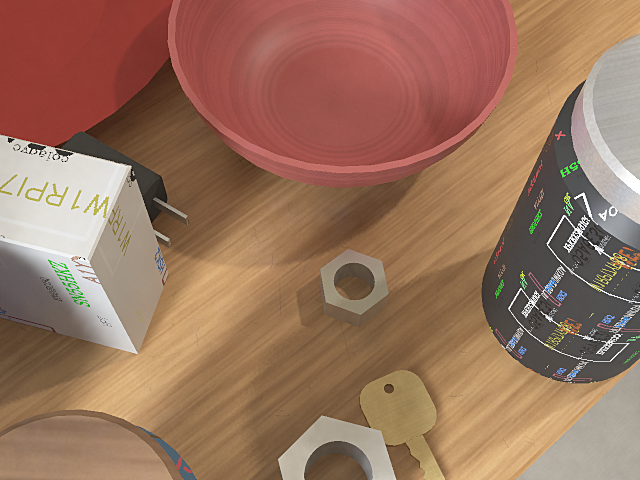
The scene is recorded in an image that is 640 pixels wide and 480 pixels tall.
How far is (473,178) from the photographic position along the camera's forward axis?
0.368 metres

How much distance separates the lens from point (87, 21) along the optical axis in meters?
0.400

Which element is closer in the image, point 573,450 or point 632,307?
point 632,307

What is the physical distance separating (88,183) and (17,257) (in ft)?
0.109

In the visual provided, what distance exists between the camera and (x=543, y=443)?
0.313m

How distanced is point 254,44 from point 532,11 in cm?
14.4

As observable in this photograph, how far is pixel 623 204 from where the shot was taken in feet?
0.714

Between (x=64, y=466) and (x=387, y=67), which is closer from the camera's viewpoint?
(x=64, y=466)

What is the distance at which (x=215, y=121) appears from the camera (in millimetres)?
316

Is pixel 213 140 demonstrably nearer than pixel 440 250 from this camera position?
No

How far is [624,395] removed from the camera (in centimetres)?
123.0

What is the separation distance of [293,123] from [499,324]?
0.436 ft

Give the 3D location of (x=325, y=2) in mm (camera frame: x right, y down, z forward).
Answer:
(3, -116, 397)

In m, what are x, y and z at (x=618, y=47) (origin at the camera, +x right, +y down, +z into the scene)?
(0.085, -0.055, 0.231)

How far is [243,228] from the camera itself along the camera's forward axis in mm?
354

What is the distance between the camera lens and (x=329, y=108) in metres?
0.379

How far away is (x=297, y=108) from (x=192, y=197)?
6.5cm
